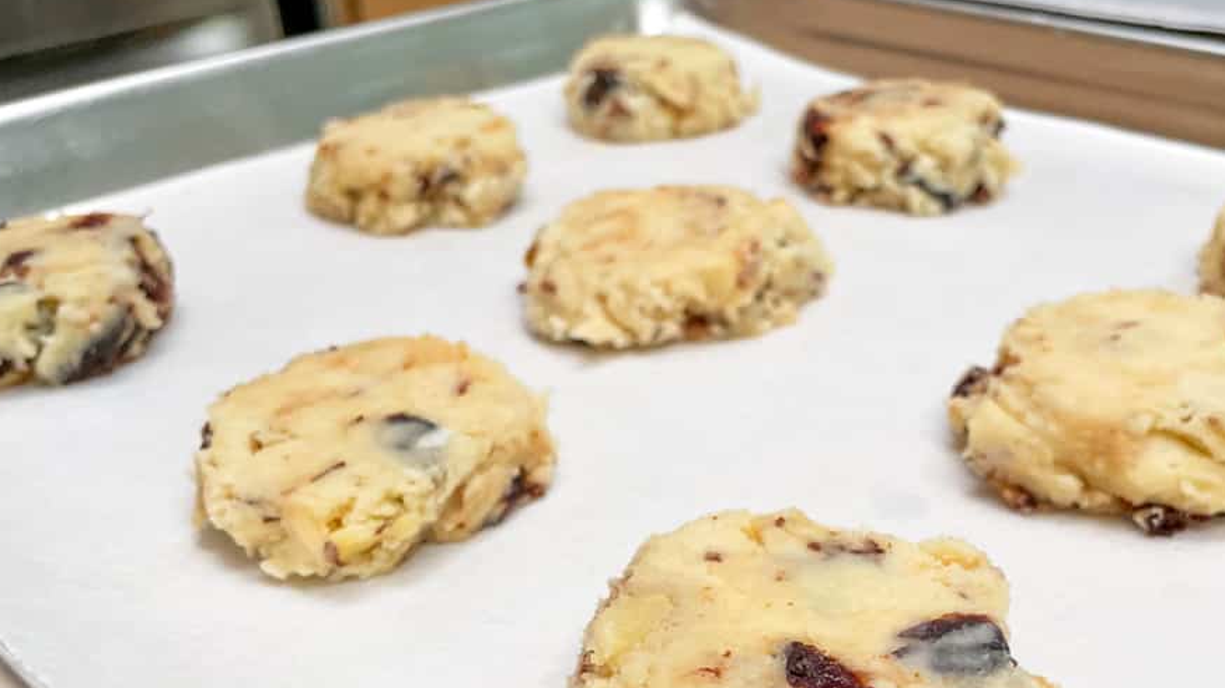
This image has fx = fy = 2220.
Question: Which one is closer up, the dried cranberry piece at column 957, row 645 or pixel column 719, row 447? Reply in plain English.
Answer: Between the dried cranberry piece at column 957, row 645 and pixel column 719, row 447, the lens is nearest to the dried cranberry piece at column 957, row 645.

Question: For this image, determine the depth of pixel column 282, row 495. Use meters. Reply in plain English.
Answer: Pixel column 282, row 495 is at a depth of 0.293 m.

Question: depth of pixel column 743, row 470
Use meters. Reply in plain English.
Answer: The estimated depth of pixel column 743, row 470 from the camera is 0.318 m.

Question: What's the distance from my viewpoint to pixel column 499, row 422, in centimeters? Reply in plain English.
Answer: The z-distance from the camera to pixel column 499, row 422 is 30.6 cm.

